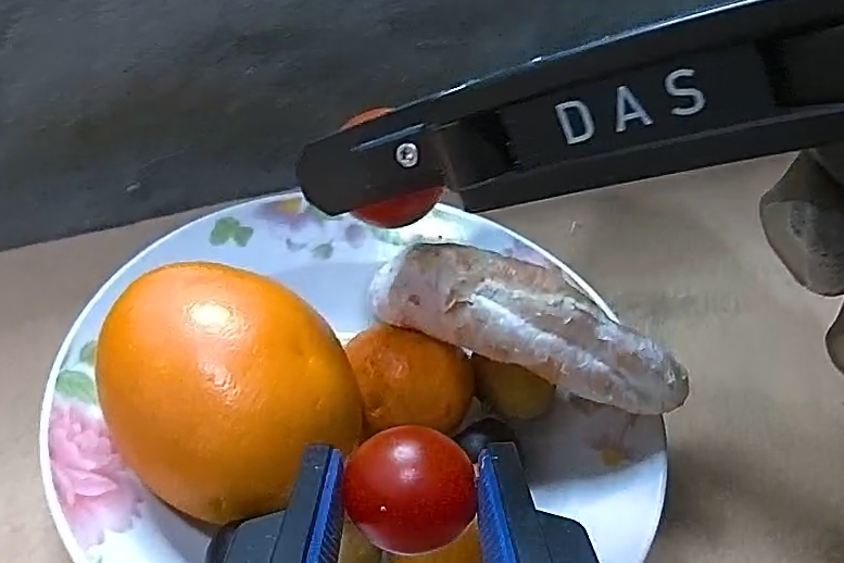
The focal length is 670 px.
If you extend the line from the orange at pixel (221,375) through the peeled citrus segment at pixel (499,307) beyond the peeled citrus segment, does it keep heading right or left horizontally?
right
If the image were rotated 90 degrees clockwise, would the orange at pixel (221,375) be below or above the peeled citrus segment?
above
